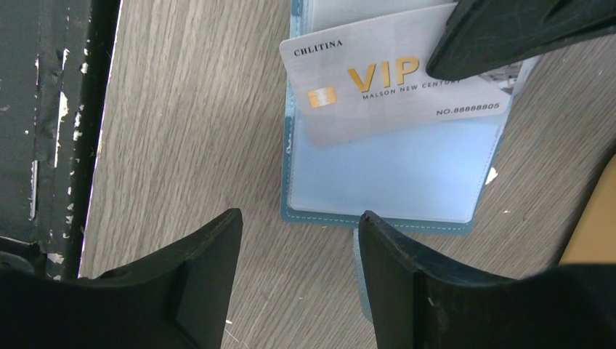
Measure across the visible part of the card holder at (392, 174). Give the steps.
Actual size ≈ 9.9 cm
Opposite edges: (284, 152), (487, 172)
Size in pixels = √((487 - 284)² + (172 - 152)²) = 204 px
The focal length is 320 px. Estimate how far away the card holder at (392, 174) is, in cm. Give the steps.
Depth = focal length × actual size / size in pixels = 320 × 9.9 / 204 = 15.5 cm
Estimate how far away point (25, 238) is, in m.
0.178
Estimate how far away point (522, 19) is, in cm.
8.9
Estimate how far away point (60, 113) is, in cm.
14.7
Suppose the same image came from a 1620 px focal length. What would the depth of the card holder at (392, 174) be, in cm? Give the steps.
Depth = focal length × actual size / size in pixels = 1620 × 9.9 / 204 = 78.6 cm
